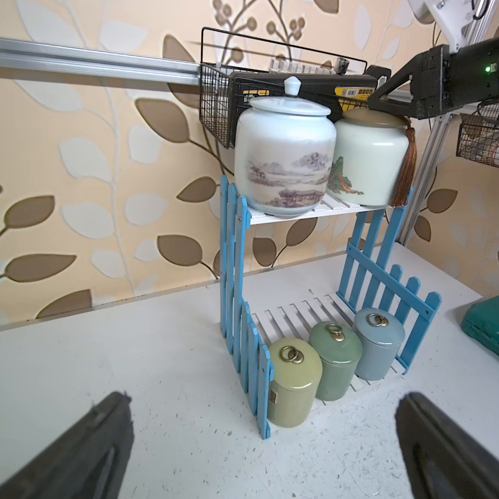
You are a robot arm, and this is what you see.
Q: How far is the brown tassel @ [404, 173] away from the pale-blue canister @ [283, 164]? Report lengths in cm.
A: 19.7
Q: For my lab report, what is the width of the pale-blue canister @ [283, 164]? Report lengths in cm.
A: 11.3
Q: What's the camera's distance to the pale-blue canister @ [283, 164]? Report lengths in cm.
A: 30.5
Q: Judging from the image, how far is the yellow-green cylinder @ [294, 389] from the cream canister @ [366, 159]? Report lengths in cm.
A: 30.0
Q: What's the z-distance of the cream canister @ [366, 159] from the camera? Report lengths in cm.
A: 38.2
